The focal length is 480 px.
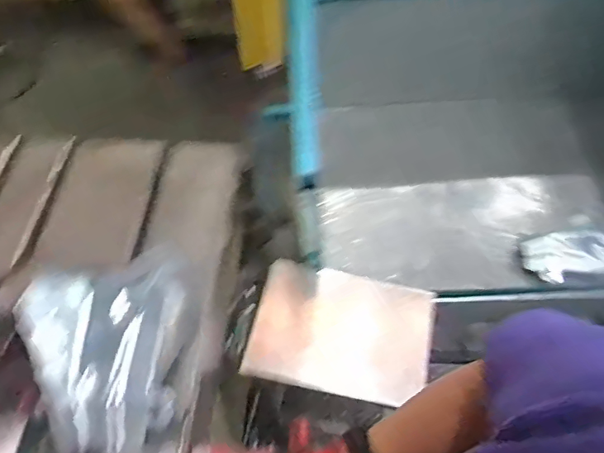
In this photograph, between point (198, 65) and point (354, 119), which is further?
point (198, 65)

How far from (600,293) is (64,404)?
3.399ft

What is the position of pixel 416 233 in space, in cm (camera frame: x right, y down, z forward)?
(31.7, 2.0, 132.9)

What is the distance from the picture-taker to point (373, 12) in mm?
1405

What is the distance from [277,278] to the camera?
976 mm

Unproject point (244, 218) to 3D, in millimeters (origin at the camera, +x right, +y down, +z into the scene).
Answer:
(-123, -17, 1026)

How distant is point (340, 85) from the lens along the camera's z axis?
1.631 meters

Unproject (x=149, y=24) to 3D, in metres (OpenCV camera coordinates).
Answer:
(-0.730, -0.971, 2.314)

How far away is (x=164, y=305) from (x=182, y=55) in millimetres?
2098

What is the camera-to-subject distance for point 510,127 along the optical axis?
137.0 centimetres

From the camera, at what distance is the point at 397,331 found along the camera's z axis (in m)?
0.942

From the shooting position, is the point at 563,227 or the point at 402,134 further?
the point at 402,134

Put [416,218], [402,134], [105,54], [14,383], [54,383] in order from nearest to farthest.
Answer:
[54,383]
[14,383]
[416,218]
[402,134]
[105,54]

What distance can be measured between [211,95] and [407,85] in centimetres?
132.8

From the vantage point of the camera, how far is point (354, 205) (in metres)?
1.386

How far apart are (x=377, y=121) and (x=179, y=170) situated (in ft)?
3.206

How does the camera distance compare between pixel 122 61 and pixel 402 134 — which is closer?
pixel 402 134

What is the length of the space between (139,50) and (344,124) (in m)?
1.301

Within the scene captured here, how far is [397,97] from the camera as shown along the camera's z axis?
5.010 feet

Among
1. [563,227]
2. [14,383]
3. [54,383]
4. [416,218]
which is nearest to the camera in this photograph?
[54,383]

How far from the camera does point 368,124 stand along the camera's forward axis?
64.37 inches

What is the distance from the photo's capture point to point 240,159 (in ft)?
2.850

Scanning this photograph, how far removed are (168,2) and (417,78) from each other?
1.432 m
